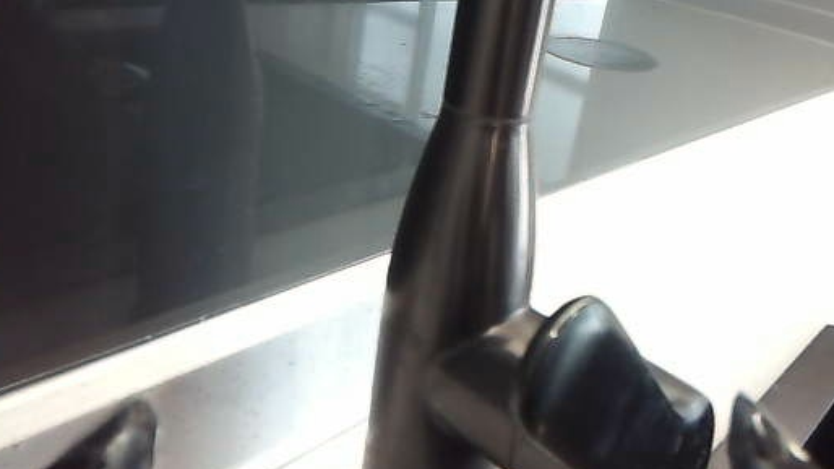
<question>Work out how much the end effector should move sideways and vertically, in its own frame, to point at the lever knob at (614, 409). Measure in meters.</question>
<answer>Shift 0.027 meters to the right and 0.023 meters down.</answer>
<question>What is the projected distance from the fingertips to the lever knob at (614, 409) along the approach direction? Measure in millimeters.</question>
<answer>About 22 millimeters.</answer>
